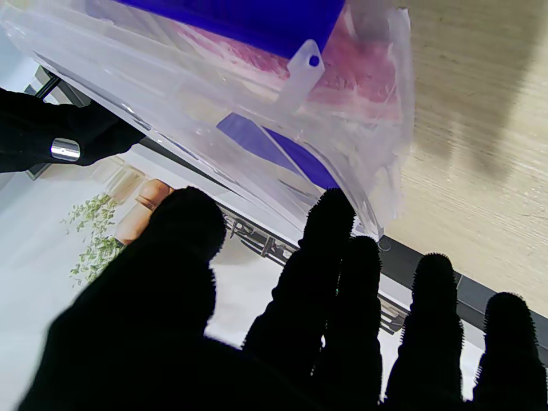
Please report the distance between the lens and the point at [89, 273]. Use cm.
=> 72 cm
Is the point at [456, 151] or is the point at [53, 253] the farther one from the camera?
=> the point at [53, 253]
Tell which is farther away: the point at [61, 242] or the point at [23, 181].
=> the point at [23, 181]
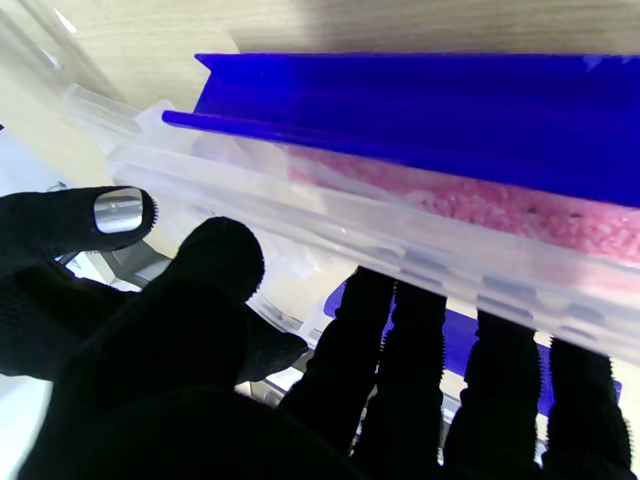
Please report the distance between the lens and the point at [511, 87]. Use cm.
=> 7 cm
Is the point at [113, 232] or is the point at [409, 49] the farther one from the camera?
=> the point at [113, 232]
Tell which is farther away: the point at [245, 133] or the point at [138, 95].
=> the point at [138, 95]
